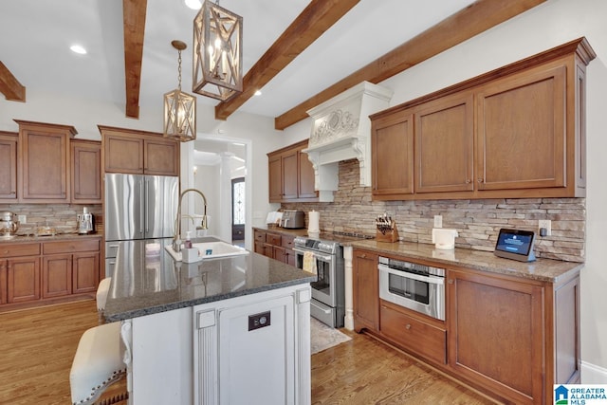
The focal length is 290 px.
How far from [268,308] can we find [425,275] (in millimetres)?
1400

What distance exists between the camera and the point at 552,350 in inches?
65.4

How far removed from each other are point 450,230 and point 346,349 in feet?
4.79

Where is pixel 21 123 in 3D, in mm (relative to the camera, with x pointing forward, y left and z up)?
(3699, 3647, 1018)

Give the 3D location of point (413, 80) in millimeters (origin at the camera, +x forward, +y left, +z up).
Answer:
(3131, -1209, 1339)

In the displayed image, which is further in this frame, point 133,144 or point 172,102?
point 133,144

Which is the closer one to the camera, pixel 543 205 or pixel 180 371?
pixel 180 371

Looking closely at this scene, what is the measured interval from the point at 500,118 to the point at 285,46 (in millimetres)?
1954

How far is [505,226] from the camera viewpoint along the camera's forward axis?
2355 mm

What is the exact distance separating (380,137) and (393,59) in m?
0.82

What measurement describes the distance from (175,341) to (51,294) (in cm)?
377

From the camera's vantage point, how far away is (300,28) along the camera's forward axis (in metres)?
2.49

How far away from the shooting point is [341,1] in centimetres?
204

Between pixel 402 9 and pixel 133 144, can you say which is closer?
pixel 402 9

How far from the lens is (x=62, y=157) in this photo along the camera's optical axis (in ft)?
12.9

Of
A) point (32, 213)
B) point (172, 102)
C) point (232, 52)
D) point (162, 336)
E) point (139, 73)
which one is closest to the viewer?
point (162, 336)

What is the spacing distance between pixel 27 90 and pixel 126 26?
9.44 feet

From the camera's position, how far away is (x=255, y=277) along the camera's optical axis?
1.61 metres

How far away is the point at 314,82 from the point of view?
3863mm

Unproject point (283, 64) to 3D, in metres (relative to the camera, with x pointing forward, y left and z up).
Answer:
(2.96, 0.21, 1.43)

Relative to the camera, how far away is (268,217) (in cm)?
532

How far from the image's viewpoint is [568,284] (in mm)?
1845

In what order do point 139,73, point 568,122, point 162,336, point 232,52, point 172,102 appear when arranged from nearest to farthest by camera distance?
point 162,336
point 232,52
point 568,122
point 172,102
point 139,73
